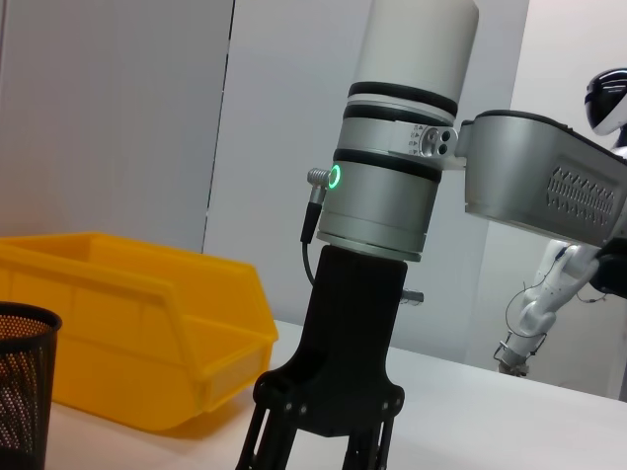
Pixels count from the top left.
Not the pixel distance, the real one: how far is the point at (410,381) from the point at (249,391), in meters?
0.194 meters
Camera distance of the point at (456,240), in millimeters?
805 millimeters
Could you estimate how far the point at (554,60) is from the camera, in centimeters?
224.8 centimeters
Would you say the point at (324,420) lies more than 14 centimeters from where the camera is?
yes
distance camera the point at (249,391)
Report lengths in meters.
0.566 meters
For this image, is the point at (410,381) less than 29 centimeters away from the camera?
no
